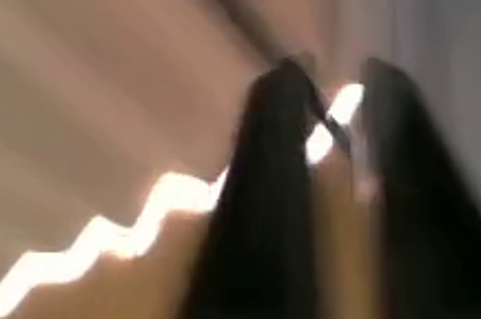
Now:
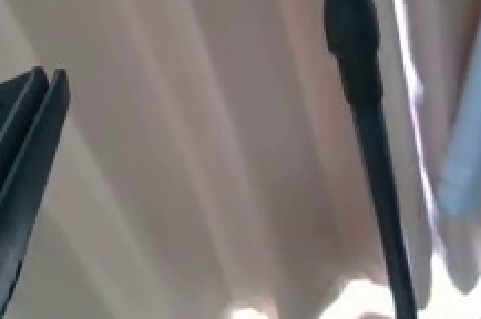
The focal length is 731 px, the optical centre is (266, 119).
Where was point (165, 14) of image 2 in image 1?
out of view
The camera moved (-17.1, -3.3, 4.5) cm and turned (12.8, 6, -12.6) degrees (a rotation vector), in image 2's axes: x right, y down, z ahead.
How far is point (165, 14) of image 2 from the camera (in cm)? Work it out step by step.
In image 1: out of view, so can't triangulate
Estimated depth: about 78.6 cm
